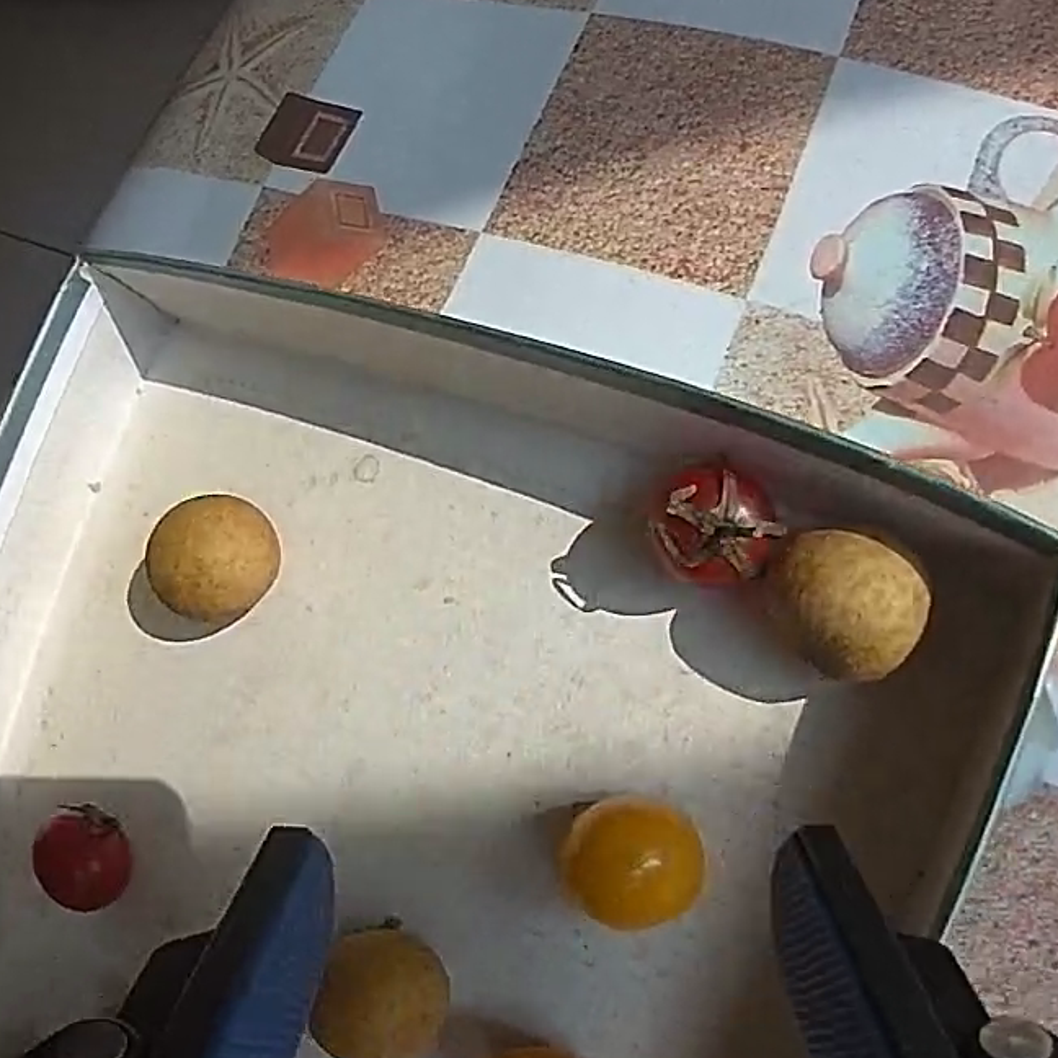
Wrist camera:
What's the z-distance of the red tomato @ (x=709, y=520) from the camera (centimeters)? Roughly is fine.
Roughly 17 centimeters
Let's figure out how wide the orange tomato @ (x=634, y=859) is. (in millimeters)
Roughly 24 millimeters
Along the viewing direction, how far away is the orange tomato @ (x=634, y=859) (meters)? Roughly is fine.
Roughly 0.16 meters
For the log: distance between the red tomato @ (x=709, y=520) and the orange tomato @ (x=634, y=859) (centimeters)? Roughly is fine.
Roughly 6 centimeters
